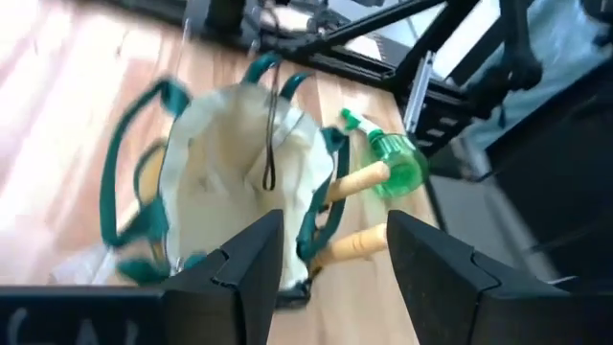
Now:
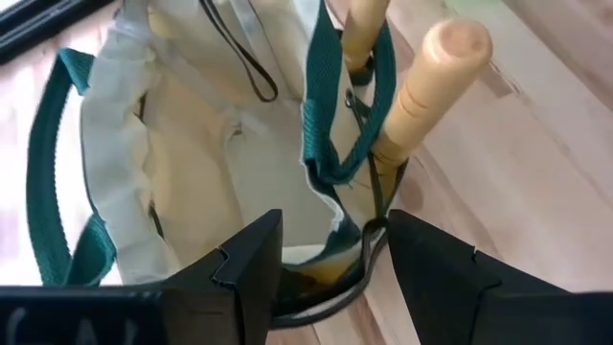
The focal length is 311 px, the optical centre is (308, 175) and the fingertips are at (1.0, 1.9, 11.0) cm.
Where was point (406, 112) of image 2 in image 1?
[353, 247]
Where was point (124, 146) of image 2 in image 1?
[180, 161]
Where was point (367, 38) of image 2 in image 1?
[339, 200]
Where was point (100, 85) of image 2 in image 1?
[187, 118]
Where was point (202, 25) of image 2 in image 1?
[255, 123]
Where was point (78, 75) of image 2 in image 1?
[176, 104]
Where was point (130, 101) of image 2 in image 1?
[194, 137]
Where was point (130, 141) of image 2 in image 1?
[182, 159]
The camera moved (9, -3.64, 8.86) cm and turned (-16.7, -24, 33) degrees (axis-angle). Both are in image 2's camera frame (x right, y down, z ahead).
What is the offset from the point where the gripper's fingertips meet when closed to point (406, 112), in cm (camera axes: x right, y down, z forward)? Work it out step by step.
Match in image 1: (353, 247)
Lens distortion: small
With the camera's turn undone = (353, 247) rotated by (16.7, 24, -33) degrees = (508, 79)
Parallax in x = 508 - 406 = 102 px
Pixels from centre = 508 - 308 = 200 px
Depth = (focal length * move right - pixels from centre * move ahead) / parallax = (311 * 9 - 200 * 8.86) / 102 = (2799 - 1772) / 102 = 1027 / 102 = 10.1 cm
Right of the camera = (x - centre x) * depth / focal length = (406 - 308) * 10.1 / 311 = 3.2 cm
Down from the camera = (y - centre y) * depth / focal length = (112 - 175) * 10.1 / 311 = -2.0 cm
Offset = (right, down, depth) - fingertips = (3.2, -2.0, 10.1) - (1.0, 1.9, 11.0) = (2.2, -3.9, -0.9) cm
Is that point where the fingertips would close? no
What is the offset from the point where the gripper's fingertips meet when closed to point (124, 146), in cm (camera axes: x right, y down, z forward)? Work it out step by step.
Match in image 1: (180, 161)
Lens distortion: small
With the camera's turn undone = (180, 161) rotated by (16.7, 24, -33) degrees = (296, 109)
Parallax in x = 296 - 124 = 172 px
Pixels from centre = 296 - 308 = -12 px
Depth = (focal length * move right - pixels from centre * move ahead) / parallax = (311 * 9 - (-12) * 8.86) / 172 = (2799 - (-106.32)) / 172 = 2905.32 / 172 = 16.9 cm
Right of the camera = (x - centre x) * depth / focal length = (124 - 308) * 16.9 / 311 = -10.0 cm
Down from the camera = (y - centre y) * depth / focal length = (146 - 175) * 16.9 / 311 = -1.6 cm
Offset = (right, down, depth) - fingertips = (-10.0, -1.6, 16.9) - (1.0, 1.9, 11.0) = (-11.0, -3.5, 5.9) cm
Is that point where the fingertips would close? no
